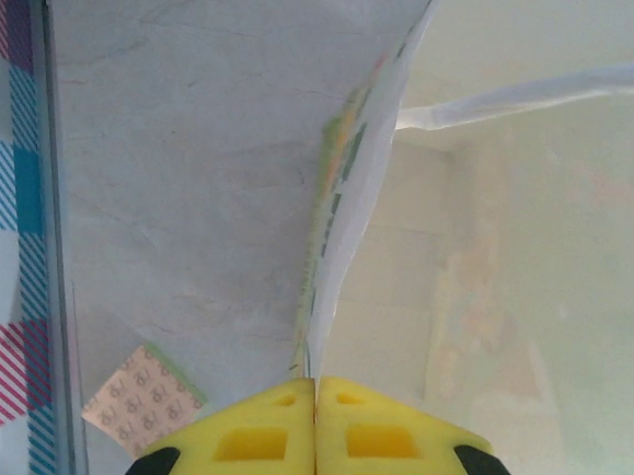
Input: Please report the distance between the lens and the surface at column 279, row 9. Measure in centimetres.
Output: 39.0 cm
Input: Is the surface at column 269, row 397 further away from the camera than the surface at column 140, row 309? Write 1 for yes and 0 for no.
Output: 0
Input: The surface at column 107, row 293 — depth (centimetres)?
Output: 38.7 cm
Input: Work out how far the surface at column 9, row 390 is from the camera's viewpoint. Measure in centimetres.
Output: 38.4 cm
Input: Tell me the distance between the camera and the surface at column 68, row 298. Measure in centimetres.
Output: 40.0 cm
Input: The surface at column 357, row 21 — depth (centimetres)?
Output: 38.2 cm
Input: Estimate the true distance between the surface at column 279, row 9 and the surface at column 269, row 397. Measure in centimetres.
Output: 39.3 cm
